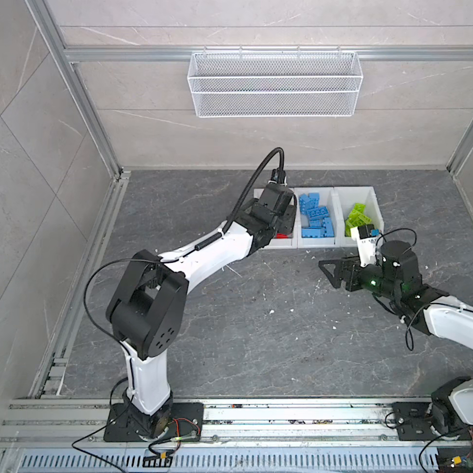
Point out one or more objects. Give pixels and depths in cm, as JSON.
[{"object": "white wire mesh basket", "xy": [333, 91], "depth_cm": 89.6}]
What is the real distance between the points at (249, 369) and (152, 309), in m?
0.43
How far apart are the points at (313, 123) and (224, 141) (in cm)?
30.0
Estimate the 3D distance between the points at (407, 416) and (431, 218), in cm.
57.6
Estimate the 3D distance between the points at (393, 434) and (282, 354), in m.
0.28
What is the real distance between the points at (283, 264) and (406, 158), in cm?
60.6
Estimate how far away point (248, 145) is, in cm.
119.7
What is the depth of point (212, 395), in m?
0.79
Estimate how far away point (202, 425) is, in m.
0.76
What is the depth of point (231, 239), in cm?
61.5
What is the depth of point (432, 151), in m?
1.22
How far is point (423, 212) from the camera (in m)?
1.12
